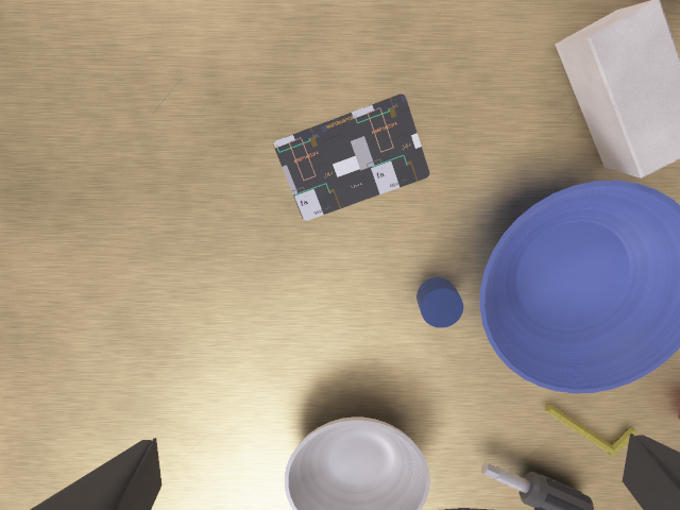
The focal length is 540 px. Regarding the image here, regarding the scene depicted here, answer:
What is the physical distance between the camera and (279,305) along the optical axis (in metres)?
0.368

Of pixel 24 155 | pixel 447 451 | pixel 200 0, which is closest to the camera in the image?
pixel 200 0

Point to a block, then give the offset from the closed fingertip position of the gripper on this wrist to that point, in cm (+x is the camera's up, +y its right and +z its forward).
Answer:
(628, 87), offset (12.5, 14.0, 17.9)

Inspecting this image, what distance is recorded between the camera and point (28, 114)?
1.087 ft

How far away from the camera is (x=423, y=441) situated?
1.309ft

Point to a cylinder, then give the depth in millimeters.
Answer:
(439, 303), 344 millimeters

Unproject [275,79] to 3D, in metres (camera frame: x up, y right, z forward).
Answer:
(0.105, -0.039, 0.324)

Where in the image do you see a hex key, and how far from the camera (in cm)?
(591, 435), 39.0 cm

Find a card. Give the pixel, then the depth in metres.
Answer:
(353, 157), 0.337 metres

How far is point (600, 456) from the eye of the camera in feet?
1.318

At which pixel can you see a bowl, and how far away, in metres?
[587,288], 0.358 metres

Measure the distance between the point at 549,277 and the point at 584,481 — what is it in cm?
17.1

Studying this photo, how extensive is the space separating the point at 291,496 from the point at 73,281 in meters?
0.212

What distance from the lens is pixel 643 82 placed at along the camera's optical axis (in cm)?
28.0

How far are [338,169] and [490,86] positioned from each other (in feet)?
0.341

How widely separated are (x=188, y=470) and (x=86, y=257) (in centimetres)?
17.6

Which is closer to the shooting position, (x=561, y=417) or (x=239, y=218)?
(x=239, y=218)

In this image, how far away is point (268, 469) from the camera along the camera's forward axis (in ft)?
1.336

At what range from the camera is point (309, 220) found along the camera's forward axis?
350 millimetres

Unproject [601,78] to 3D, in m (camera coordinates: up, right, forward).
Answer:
(0.092, 0.136, 0.281)

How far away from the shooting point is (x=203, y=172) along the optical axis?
0.341m

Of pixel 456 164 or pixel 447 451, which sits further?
pixel 447 451

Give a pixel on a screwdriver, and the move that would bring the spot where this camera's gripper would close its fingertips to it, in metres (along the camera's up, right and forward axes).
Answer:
[541,490], offset (-0.129, 0.133, 0.283)
